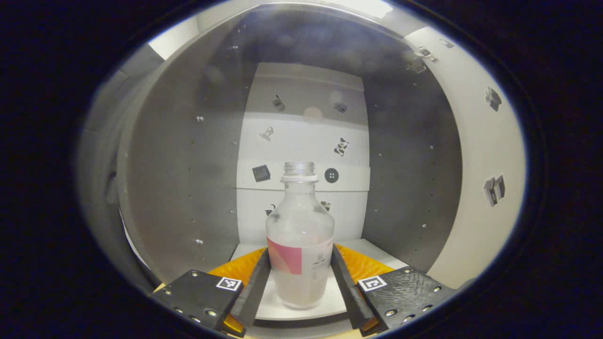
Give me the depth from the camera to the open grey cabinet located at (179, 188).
around 11.5 cm
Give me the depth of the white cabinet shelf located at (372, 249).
around 31.3 cm
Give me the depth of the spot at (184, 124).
around 11.3 cm
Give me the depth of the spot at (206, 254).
around 15.1 cm
